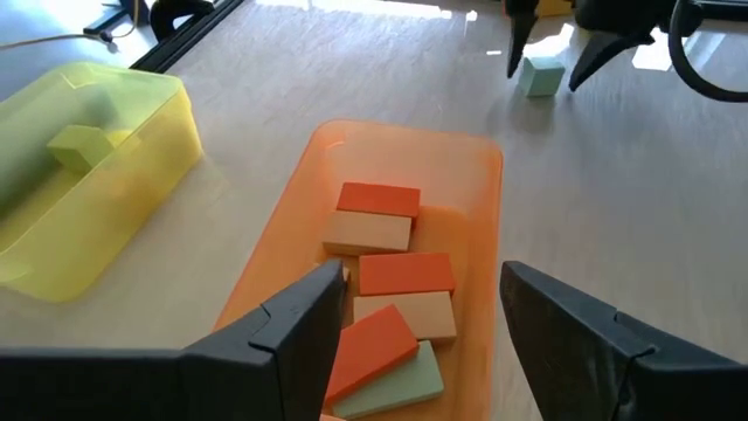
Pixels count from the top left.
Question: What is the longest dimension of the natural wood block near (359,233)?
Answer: It measures roughly 2.3 in.

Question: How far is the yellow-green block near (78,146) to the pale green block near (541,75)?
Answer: That's roughly 16.5 in.

